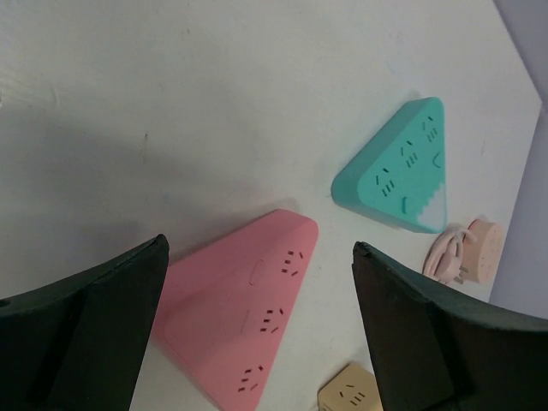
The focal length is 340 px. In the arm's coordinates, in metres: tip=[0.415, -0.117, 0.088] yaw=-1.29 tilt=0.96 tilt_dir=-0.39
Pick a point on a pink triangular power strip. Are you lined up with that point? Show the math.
Pink triangular power strip: pixel (229, 295)
Going straight down, the gripper lands at: (180, 218)
Error right in the picture ≈ 0.008 m
Error up in the picture ≈ -0.039 m
Picture right, in the arm's axes = (cos(yaw), sin(yaw)) = (cos(-1.29), sin(-1.29)) = (0.277, -0.961)
Picture up, in the arm's axes = (-sin(yaw), cos(yaw)) = (0.961, 0.277)
Move = error right × picture right + error up × picture up = 0.008 × (0.277, -0.961) + (-0.039) × (0.961, 0.277) = (-0.035, -0.018) m
New position = tip + move = (0.415, -0.117) + (-0.035, -0.018) = (0.380, -0.135) m
Distance to move = √((-0.035)² + (-0.018)²) = 0.039 m
Lined up (within 0.02 m)? 0.039 ≥ 0.02, so no
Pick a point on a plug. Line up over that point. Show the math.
Plug: pixel (353, 391)
Going straight down, the gripper lands at: (180, 218)
Error right in the picture ≈ 0.163 m
Error up in the picture ≈ -0.194 m
Picture right, in the arm's axes = (cos(yaw), sin(yaw)) = (cos(-1.29), sin(-1.29)) = (0.277, -0.961)
Picture up, in the arm's axes = (-sin(yaw), cos(yaw)) = (0.961, 0.277)
Move = error right × picture right + error up × picture up = 0.163 × (0.277, -0.961) + (-0.194) × (0.961, 0.277) = (-0.141, -0.210) m
New position = tip + move = (0.415, -0.117) + (-0.141, -0.210) = (0.274, -0.327) m
Distance to move = √((-0.141)² + (-0.210)²) = 0.253 m
Lined up before moving (within 0.02 m)? 0.253 ≥ 0.02, so no
